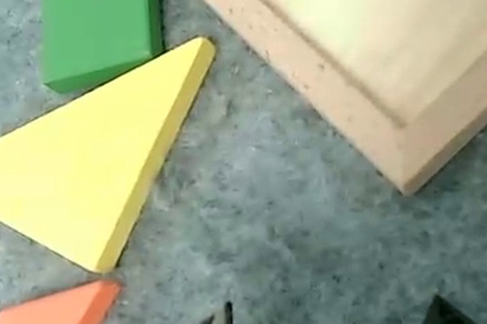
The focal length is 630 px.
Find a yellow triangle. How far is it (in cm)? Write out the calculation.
Position in the image: (66, 181)
Edge pixels: (67, 105), (131, 230)
Size in pixels = sqrt((131 - 67)**2 + (230 - 105)**2) = 140 px
True size ~ 4.0 cm
Depth = focal length * true size / size in pixels = 630 * 4.0 / 140 = 18.0 cm
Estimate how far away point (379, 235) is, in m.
0.15
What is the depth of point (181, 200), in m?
0.17
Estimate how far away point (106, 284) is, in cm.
16.6
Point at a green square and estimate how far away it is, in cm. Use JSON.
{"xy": [100, 2], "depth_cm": 17.9}
